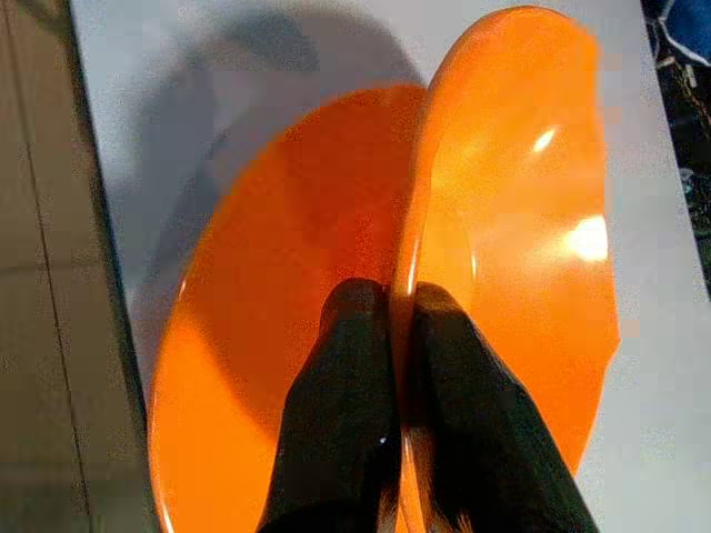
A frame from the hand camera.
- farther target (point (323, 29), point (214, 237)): point (323, 29)
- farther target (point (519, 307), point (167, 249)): point (519, 307)
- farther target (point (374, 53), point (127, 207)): point (374, 53)
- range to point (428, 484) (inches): 3
